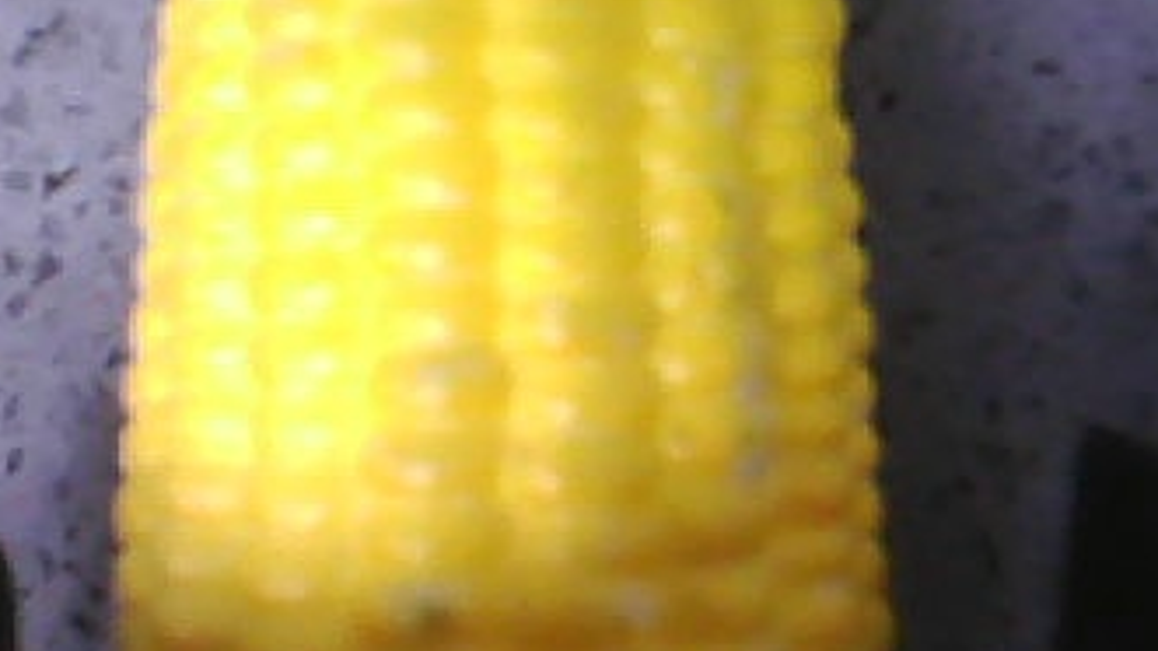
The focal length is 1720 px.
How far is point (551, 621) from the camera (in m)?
0.09
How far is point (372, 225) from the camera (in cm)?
9.6
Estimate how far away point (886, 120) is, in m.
0.14
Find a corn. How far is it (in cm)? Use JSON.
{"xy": [509, 631], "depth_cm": 9.3}
